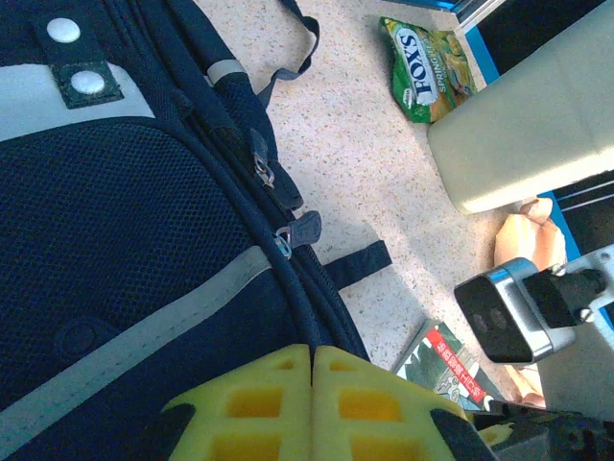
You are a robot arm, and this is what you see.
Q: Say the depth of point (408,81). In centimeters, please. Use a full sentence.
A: From the lens, point (408,81) is about 43.3cm away.
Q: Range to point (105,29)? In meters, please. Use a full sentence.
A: Point (105,29) appears at a camera distance of 0.211m.
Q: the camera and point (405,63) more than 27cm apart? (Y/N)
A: Y
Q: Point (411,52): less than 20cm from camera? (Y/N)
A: N
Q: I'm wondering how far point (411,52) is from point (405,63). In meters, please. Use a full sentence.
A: Measured point to point, point (405,63) and point (411,52) are 0.017m apart.
